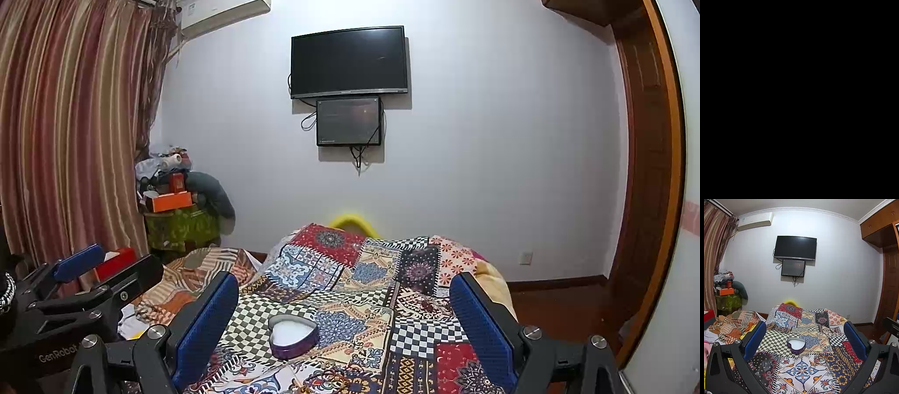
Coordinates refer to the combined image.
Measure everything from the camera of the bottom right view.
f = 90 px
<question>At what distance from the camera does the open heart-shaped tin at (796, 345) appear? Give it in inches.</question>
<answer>16.6in.</answer>
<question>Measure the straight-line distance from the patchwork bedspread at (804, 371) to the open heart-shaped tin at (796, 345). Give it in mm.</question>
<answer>181mm.</answer>
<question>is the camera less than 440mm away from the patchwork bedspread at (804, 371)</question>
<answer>Yes.</answer>
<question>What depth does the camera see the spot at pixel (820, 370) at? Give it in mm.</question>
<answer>248mm.</answer>
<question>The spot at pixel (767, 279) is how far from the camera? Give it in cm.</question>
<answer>161.3cm.</answer>
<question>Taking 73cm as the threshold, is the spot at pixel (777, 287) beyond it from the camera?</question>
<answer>Yes.</answer>
